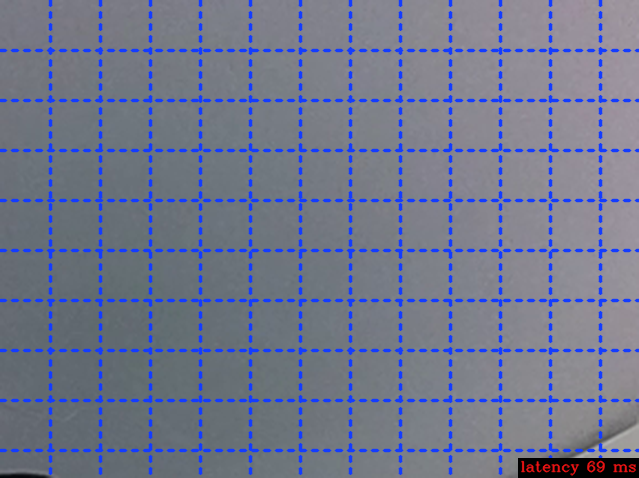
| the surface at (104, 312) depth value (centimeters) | 41.5 |
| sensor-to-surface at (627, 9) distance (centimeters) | 54.1 |
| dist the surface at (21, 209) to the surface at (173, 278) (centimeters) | 9.8 |
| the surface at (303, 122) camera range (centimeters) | 44.1 |
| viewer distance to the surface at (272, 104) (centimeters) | 42.9 |
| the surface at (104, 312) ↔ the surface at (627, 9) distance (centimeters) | 43.9 |
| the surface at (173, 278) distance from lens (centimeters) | 43.0 |
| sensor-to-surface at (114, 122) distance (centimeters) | 38.8 |
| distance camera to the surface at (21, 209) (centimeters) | 37.6 |
